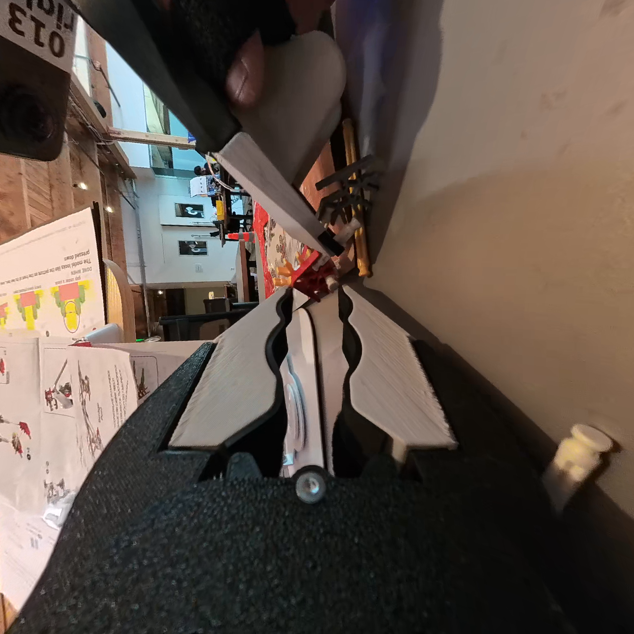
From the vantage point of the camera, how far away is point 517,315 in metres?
0.07

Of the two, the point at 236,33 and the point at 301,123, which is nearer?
the point at 236,33

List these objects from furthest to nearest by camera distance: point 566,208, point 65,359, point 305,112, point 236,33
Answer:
point 65,359, point 305,112, point 236,33, point 566,208

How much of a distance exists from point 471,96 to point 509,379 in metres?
0.09

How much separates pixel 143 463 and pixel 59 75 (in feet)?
0.60

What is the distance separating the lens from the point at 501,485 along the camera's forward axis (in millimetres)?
55

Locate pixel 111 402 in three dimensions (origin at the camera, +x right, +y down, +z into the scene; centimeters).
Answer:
(-9.1, 3.8, 11.8)

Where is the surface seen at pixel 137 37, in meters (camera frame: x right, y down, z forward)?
(-0.053, -0.082, 0.078)

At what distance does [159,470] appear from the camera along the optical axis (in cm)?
5.8

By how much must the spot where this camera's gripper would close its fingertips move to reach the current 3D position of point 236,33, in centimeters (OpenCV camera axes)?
(-2.5, -7.1, -7.0)

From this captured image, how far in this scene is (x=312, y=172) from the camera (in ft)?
0.54

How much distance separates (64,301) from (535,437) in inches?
13.65

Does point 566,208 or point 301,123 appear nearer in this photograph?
point 566,208

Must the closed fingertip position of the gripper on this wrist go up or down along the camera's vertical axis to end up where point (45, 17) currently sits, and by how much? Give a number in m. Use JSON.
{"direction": "up", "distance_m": 0.112}

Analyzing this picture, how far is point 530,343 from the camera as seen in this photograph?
0.07 meters

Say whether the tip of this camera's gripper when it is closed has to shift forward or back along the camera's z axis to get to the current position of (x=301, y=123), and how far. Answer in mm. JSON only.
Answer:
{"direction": "back", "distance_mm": 48}

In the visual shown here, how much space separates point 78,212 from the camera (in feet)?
0.74

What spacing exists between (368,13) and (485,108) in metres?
0.10

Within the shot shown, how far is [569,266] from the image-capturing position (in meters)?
0.06

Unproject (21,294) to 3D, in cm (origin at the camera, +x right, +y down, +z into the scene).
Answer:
(-31.7, -2.4, 28.5)

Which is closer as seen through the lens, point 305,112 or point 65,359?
point 305,112

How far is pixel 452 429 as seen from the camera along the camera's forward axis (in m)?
0.07

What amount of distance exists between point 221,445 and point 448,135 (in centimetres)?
11.6

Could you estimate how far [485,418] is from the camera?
6.8cm

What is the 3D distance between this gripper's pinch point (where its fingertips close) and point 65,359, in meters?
0.26

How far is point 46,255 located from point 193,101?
27.6 cm

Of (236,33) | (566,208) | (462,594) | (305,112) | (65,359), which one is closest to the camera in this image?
(462,594)
